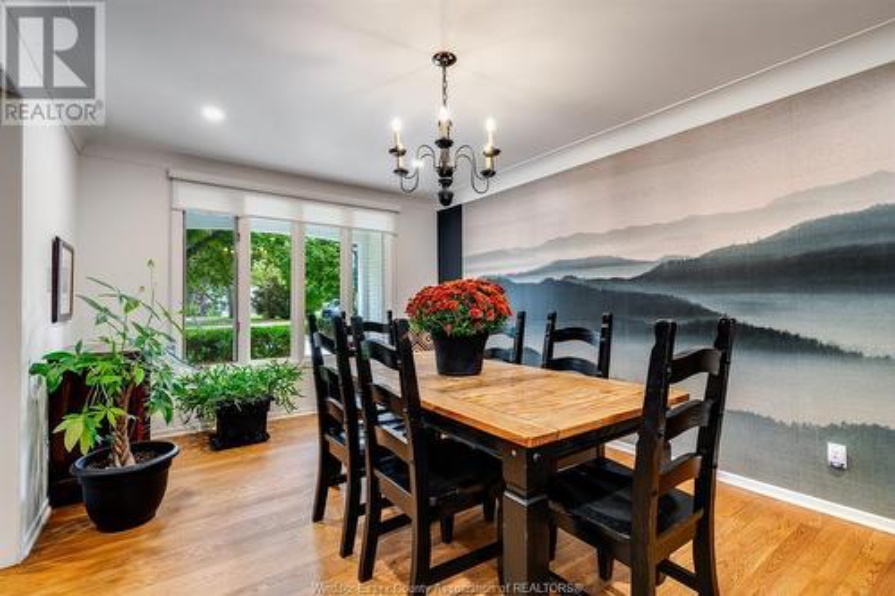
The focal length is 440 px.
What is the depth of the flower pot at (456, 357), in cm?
215.8
